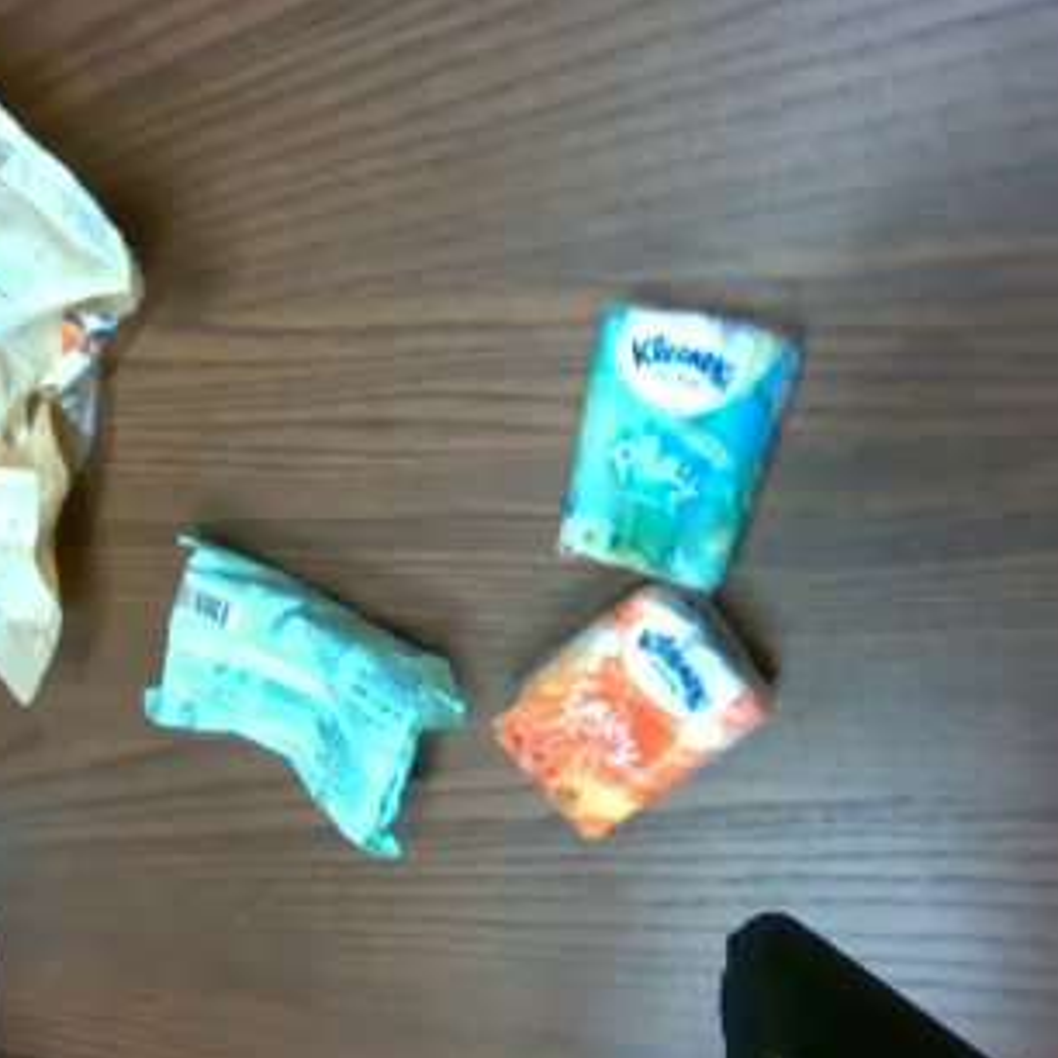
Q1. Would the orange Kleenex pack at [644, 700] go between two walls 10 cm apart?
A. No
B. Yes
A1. B

